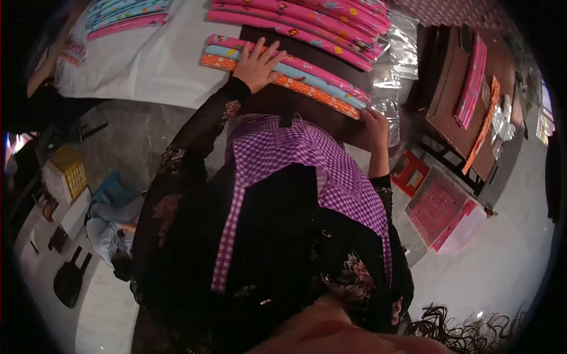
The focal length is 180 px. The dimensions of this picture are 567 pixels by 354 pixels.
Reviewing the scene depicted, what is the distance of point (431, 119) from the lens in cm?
41.9

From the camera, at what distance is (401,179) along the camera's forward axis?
1.482 m

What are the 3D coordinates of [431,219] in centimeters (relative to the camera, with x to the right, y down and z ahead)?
(101.2, 28.5, 90.8)

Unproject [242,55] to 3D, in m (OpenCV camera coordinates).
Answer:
(-0.101, -0.301, 0.363)

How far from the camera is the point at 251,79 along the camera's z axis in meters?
0.385

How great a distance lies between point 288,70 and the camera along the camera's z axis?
401 mm

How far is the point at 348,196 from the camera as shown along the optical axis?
0.230 m

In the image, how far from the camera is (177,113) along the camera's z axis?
3.726ft

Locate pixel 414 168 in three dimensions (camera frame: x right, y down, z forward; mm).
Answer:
(1306, -91, 1467)

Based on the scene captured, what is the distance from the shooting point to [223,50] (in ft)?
1.176

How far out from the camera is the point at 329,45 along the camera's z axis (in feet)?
1.204

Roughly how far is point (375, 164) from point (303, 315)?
42.2 centimetres

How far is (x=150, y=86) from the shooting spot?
38.3cm

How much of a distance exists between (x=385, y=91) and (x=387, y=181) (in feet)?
0.940

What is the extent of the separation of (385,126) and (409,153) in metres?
1.337
